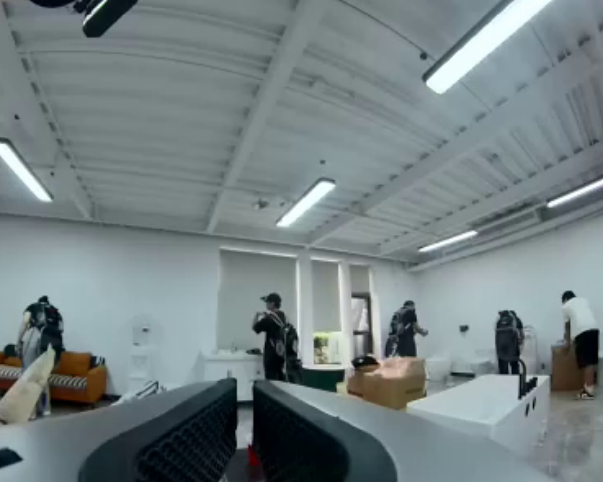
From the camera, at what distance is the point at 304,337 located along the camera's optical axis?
13.683 ft

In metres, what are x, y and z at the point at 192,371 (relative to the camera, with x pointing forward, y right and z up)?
(3.090, -1.558, -1.947)

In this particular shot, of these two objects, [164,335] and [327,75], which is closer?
[327,75]

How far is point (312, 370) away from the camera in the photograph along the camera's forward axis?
3.456 metres

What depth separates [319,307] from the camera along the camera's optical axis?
4654 millimetres

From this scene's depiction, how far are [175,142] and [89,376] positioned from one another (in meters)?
2.931

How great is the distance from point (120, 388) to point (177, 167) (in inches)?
123.86

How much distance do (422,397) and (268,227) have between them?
11.950 ft

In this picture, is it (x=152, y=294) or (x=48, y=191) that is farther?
(x=152, y=294)

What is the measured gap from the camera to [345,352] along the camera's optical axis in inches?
180.25

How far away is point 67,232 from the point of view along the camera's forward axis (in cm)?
273.7

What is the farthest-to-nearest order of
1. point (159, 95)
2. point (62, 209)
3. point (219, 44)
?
point (62, 209)
point (159, 95)
point (219, 44)

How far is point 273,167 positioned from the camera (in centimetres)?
268.3

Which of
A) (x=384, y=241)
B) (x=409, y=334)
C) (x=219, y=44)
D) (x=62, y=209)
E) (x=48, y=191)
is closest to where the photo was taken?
(x=219, y=44)

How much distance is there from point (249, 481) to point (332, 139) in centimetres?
250.2

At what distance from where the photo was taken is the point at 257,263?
420.2 centimetres

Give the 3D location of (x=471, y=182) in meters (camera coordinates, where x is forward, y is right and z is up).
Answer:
(3.107, 2.302, 0.797)

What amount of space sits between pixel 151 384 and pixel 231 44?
3.179m

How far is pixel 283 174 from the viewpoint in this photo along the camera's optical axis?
2823 millimetres

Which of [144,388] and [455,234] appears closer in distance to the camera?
[144,388]

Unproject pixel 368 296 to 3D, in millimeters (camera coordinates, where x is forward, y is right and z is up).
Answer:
(5398, 1494, -1201)

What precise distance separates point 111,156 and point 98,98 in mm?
798

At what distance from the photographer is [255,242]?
428.0cm
